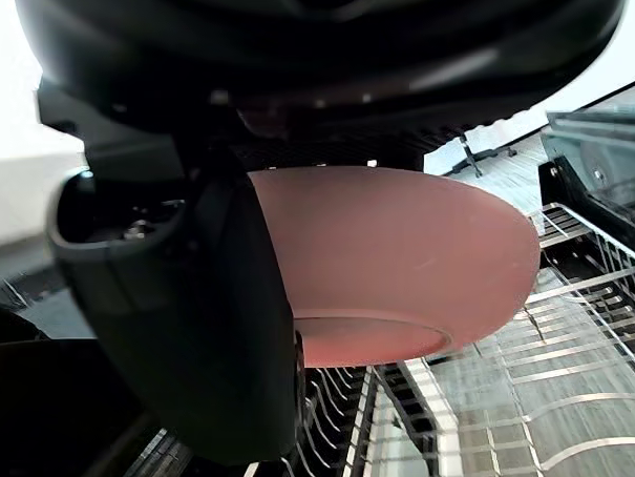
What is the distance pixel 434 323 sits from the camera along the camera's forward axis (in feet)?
0.327

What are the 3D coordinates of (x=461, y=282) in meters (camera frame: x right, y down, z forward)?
(0.044, 0.013, 0.097)

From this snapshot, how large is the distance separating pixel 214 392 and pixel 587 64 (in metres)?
0.079

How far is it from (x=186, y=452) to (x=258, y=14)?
25.5cm

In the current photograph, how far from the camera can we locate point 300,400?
0.084 m

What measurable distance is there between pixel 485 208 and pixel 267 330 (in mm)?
72

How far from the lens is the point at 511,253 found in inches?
3.87

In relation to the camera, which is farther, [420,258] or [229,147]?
[420,258]

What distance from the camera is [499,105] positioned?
4.9 cm

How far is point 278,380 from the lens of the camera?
6.9 centimetres

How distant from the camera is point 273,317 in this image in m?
0.067

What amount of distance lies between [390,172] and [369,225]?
0.048ft

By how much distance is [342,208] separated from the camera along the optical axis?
0.274 ft

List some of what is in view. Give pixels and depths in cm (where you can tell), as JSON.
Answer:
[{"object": "cup", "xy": [396, 263], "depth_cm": 8.9}, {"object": "wires", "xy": [568, 398]}]

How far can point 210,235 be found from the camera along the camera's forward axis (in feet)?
0.168

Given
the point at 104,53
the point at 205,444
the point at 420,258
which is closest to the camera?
the point at 104,53

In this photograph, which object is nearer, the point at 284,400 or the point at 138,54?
the point at 138,54

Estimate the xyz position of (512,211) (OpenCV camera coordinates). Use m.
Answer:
(0.061, -0.008, 0.099)
